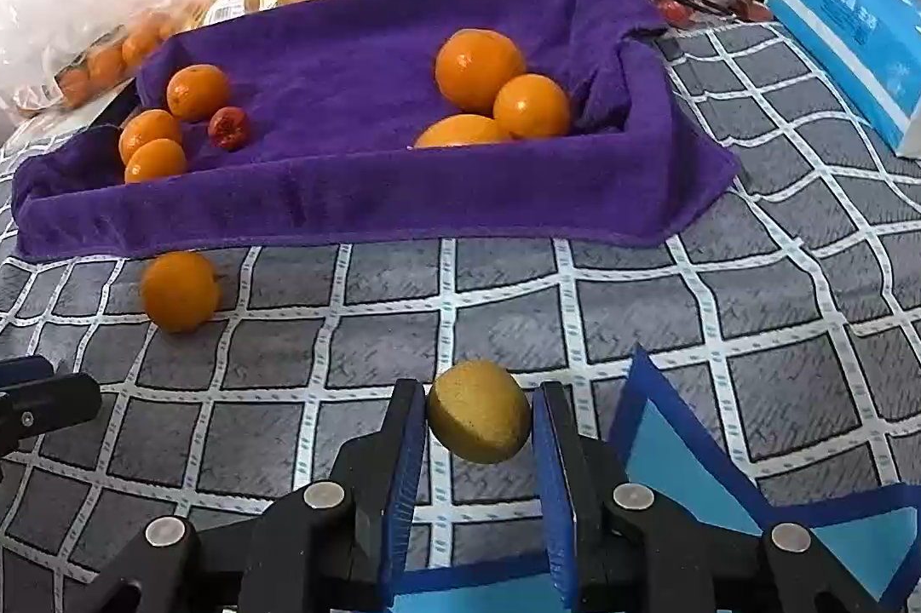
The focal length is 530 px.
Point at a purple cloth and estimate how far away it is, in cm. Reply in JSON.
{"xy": [333, 82], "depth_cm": 29.9}
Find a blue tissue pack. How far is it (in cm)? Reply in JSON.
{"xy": [911, 74], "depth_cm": 17.1}
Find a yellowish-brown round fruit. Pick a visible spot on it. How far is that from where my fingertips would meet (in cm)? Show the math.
Where the fingertips would meet: pixel (482, 408), depth ~ 12.9 cm
Yellowish-brown round fruit: pixel (475, 404), depth ~ 11.0 cm
Ahead = object depth - fingertip depth = 11.0 - 12.9 = -1.9 cm
Right of the fingertips ~ -0.2 cm
Down from the fingertips ~ -0.6 cm
Straight-line distance = sqrt(ahead**2 + right**2 + down**2) = sqrt((-1.9)**2 + (-0.2)**2 + (-0.6)**2) = 2.0 cm
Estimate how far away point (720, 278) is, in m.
0.16
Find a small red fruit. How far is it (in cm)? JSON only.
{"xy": [229, 128], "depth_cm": 25.6}
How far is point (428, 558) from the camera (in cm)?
12.2
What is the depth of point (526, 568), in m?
0.12
